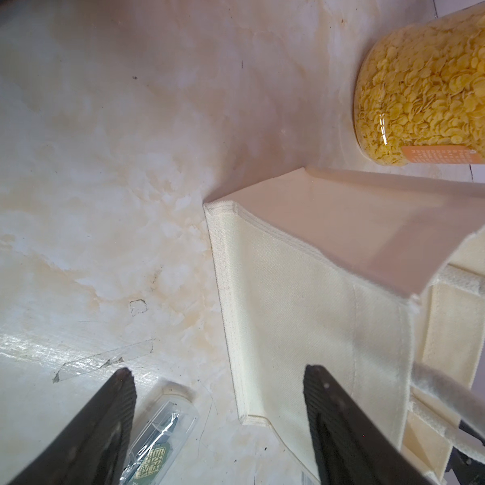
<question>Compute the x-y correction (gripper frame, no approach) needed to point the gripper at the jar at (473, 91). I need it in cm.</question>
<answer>20.7 centimeters right, then 8.5 centimeters up</answer>
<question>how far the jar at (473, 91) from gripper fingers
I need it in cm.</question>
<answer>Approx. 28.6 centimeters</answer>
